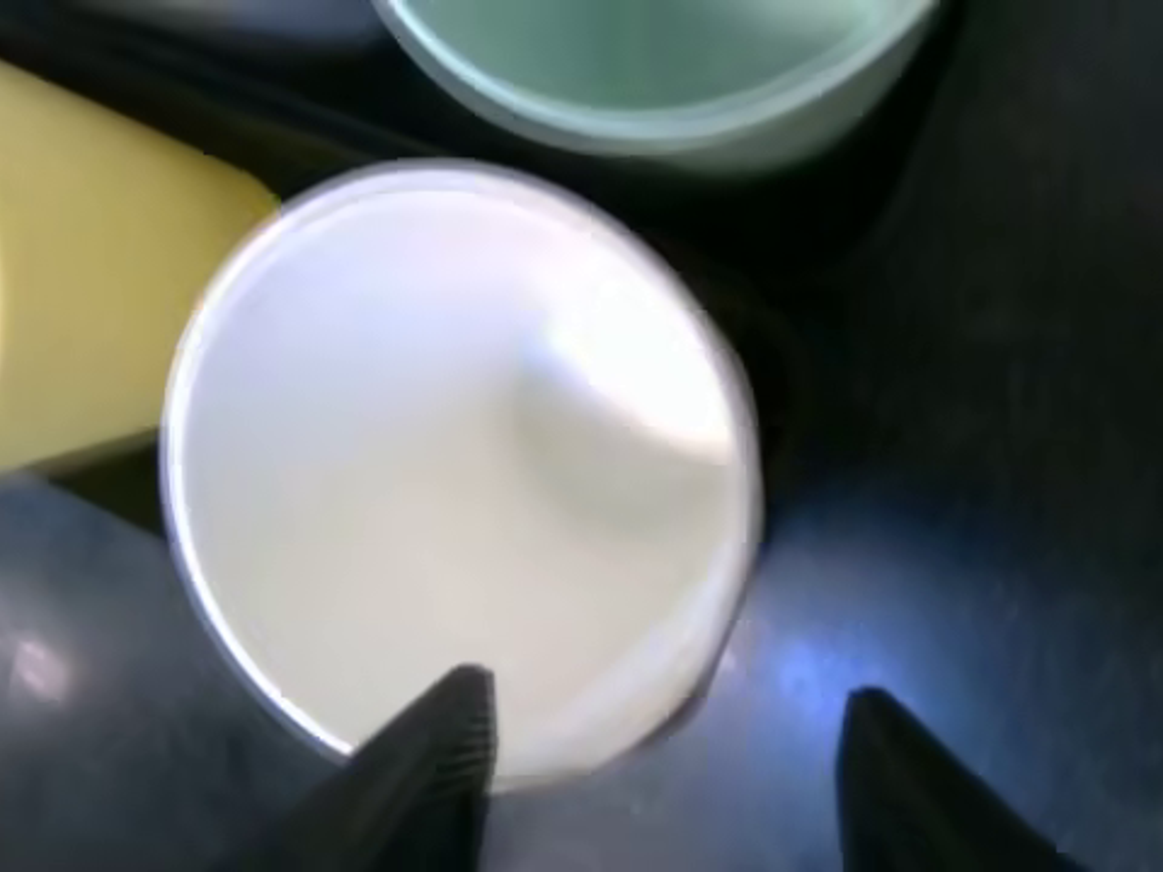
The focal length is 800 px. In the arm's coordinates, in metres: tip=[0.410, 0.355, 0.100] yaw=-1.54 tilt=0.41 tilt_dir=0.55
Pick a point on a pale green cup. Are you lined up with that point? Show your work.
Pale green cup: at (645, 61)
Where the gripper would land: (743, 563)
Error right in the image ≈ -0.023 m
Error up in the image ≈ 0.102 m
Image right, in the arm's axes = (cos(yaw), sin(yaw)) = (cos(-1.54), sin(-1.54)) = (0.031, -1.000)
Image up, in the arm's axes = (-sin(yaw), cos(yaw)) = (1.000, 0.031)
Move = error right × image right + error up × image up = -0.023 × (0.031, -1.000) + 0.102 × (1.000, 0.031) = (0.101, 0.026) m
Target = tip + move = (0.410, 0.355) + (0.101, 0.026) = (0.511, 0.381) m
Distance to move = √(0.101² + 0.026²) = 0.104 m
Lined up (within 0.02 m)? 0.104 ≥ 0.02, so no
